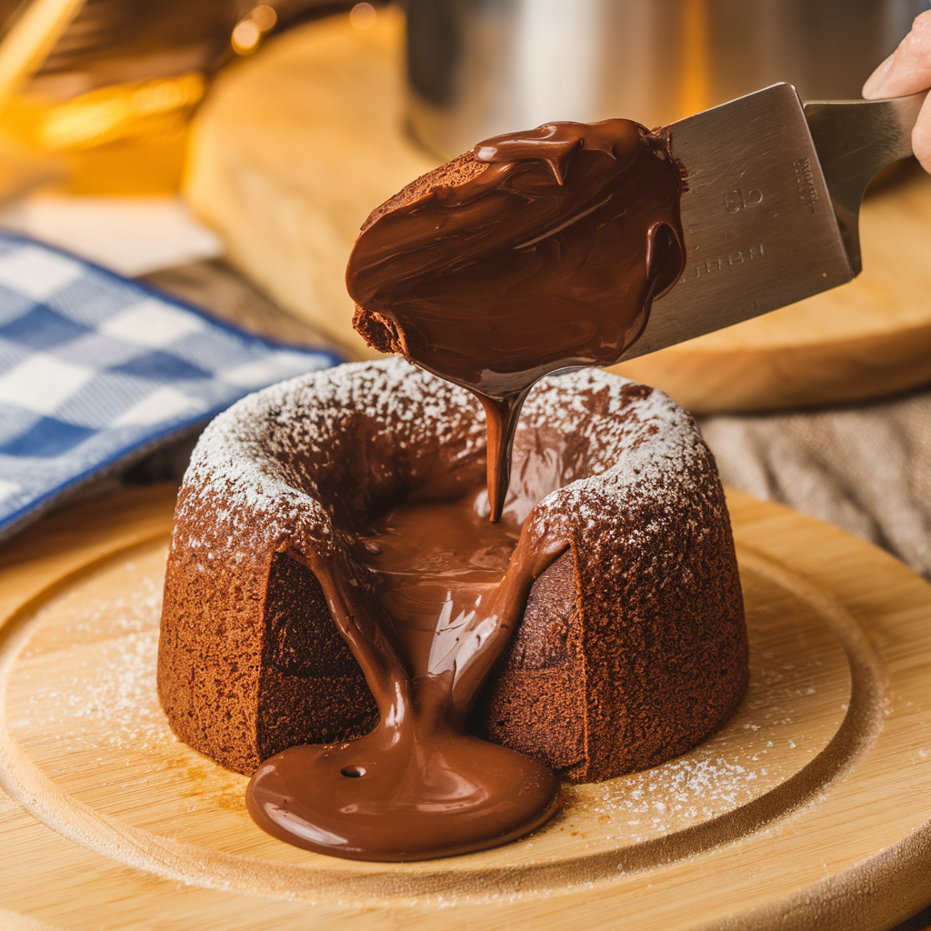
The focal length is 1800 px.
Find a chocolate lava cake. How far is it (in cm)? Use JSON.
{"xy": [582, 615], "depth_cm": 24.7}
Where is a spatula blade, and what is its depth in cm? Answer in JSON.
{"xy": [746, 218], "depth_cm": 25.7}
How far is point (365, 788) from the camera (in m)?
0.239
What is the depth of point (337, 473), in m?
0.284
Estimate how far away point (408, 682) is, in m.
0.249
